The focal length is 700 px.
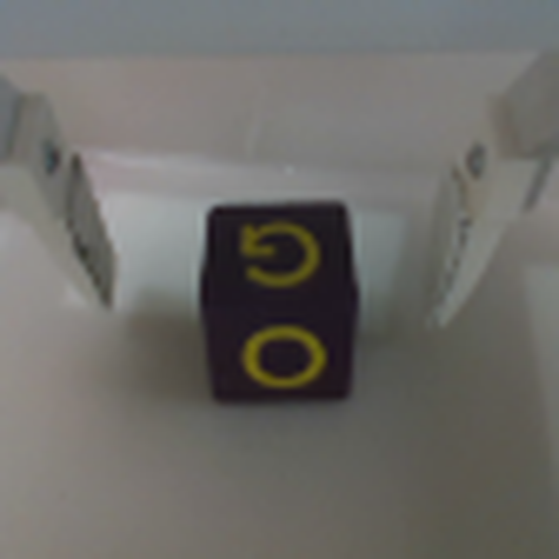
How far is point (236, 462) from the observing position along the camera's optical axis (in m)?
0.166

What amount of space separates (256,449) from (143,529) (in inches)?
1.22

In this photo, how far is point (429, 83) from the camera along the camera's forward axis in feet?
0.732

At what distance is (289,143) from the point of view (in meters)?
0.238

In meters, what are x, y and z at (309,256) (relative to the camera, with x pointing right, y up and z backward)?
(0.005, 0.006, -0.161)

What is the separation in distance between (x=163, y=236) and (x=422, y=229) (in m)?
0.081

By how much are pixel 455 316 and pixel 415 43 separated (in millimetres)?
87

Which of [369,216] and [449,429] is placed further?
[369,216]

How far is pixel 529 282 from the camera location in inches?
8.07

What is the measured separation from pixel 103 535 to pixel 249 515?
3.2 centimetres

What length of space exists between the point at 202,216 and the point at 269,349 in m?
0.078

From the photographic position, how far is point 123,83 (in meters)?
0.232

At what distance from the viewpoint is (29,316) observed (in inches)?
7.72

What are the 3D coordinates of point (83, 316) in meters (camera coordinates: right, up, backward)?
(-0.057, -0.010, -0.196)

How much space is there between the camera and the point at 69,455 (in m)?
0.167

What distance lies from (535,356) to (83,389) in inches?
4.66

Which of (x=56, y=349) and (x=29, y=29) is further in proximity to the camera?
(x=29, y=29)

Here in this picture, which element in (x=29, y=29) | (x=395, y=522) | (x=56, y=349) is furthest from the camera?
(x=29, y=29)

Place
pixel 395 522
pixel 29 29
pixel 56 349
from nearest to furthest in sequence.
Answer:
1. pixel 395 522
2. pixel 56 349
3. pixel 29 29

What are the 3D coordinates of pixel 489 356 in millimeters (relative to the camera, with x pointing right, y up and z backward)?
(54, -20, -187)

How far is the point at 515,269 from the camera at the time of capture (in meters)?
0.209

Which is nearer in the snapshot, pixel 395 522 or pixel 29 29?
pixel 395 522

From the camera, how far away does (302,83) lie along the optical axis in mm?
227
